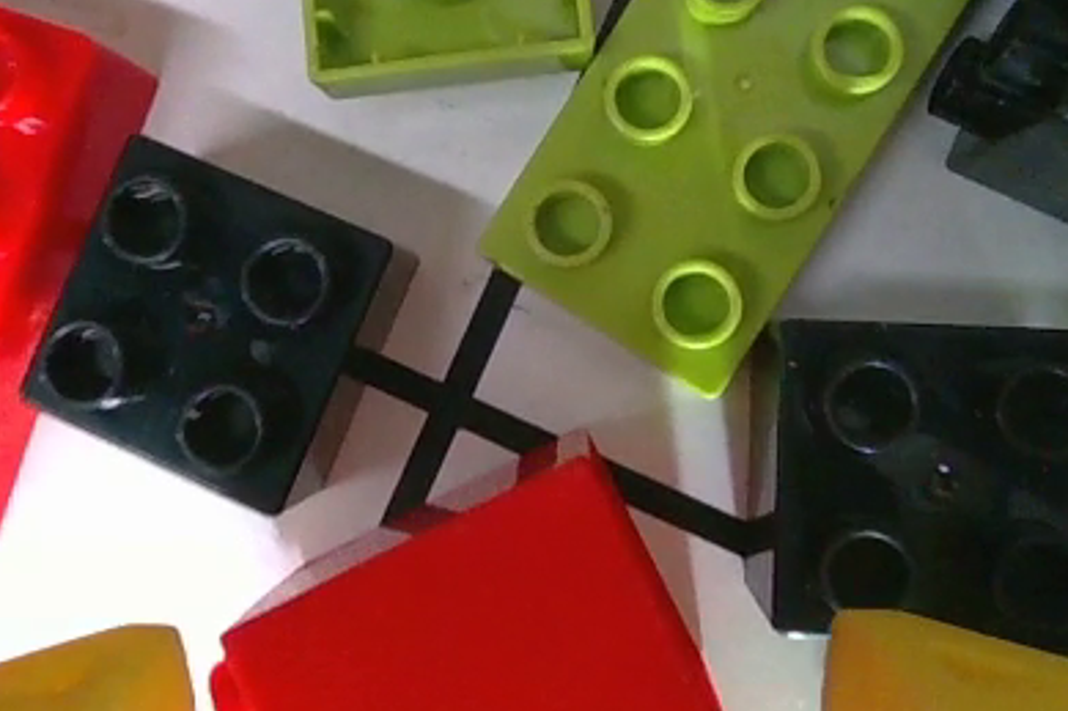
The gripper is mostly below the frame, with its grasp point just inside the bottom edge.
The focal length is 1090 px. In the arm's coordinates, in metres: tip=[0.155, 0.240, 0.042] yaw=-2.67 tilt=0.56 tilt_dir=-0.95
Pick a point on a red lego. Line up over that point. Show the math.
Red lego: pixel (481, 709)
Going straight down, the gripper lands at: (508, 661)
Error right in the image: about -0.002 m
Error up in the image: about -0.004 m
Image right, in the arm's axes = (cos(yaw), sin(yaw)) = (cos(-2.67), sin(-2.67)) = (-0.891, -0.454)
Image up, in the arm's axes = (-sin(yaw), cos(yaw)) = (0.454, -0.891)
Move = error right * image right + error up * image up = -0.002 * (-0.891, -0.454) + (-0.004) * (0.454, -0.891) = (0.000, 0.004) m
Goal = tip + move = (0.155, 0.240) + (0.000, 0.004) = (0.155, 0.244) m
Length of the move = sqrt(0.000^2 + 0.004^2) = 0.004 m
Lined up to begin with (within 0.02 m)? 0.004 < 0.02, so yes
